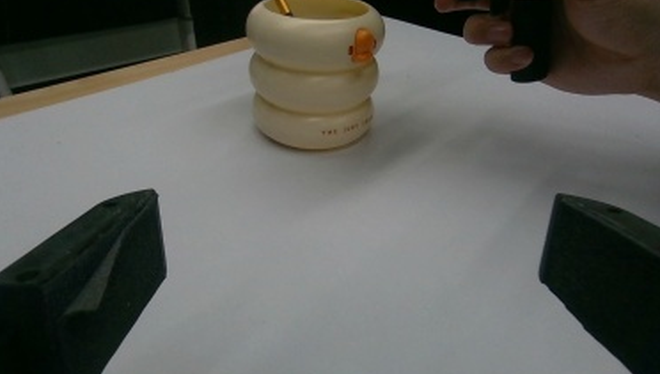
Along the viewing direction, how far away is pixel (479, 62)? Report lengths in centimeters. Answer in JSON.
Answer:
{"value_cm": 50.4}
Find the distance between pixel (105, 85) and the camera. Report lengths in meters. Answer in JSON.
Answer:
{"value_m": 0.433}
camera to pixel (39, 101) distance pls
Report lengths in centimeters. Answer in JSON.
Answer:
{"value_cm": 38.8}
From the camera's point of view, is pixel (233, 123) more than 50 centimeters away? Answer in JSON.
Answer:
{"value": false}
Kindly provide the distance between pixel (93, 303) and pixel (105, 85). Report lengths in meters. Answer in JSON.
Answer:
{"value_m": 0.455}
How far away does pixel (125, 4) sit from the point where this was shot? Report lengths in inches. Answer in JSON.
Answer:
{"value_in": 58.1}
